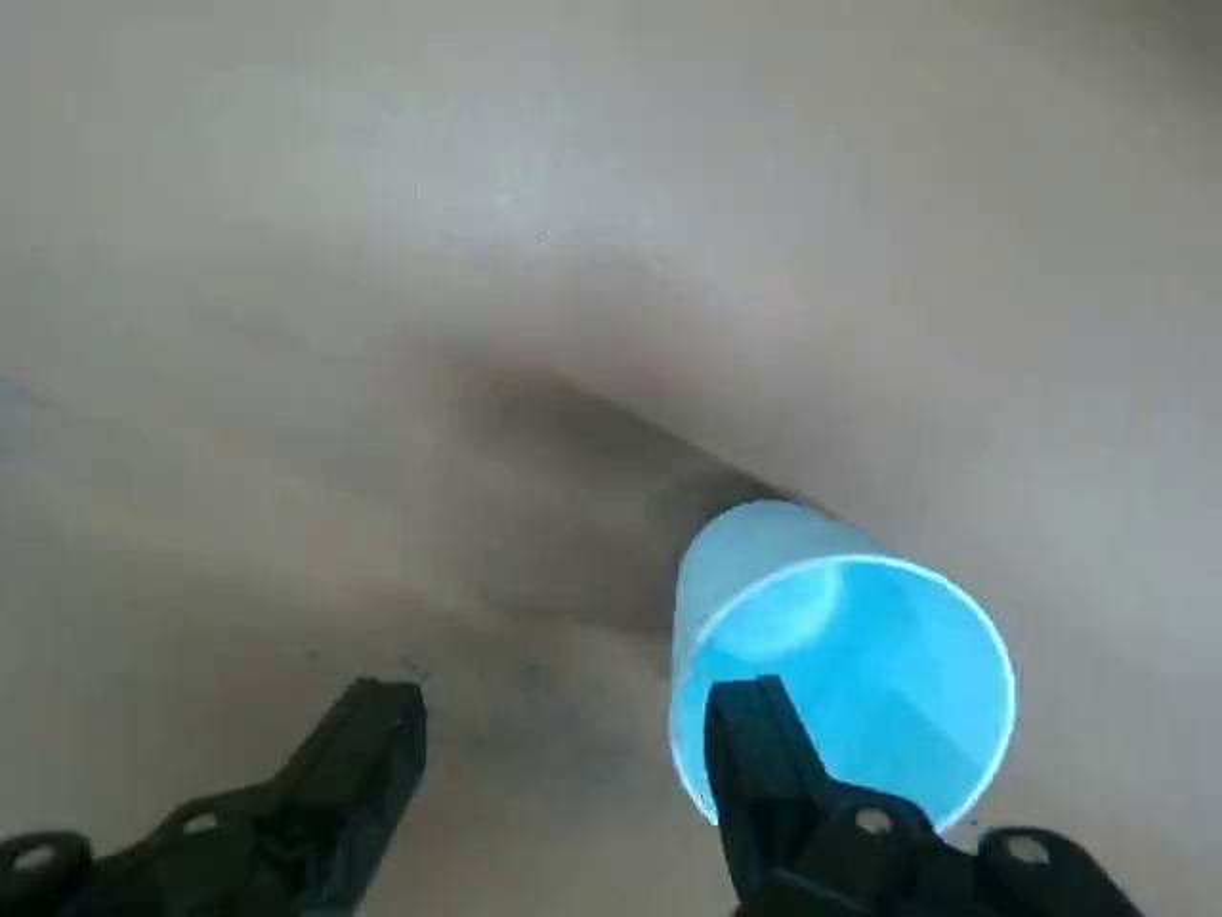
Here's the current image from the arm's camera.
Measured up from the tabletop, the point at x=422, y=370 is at 0.0 cm.
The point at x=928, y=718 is 6.2 cm above the tabletop.
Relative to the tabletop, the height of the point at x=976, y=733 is 7.8 cm.
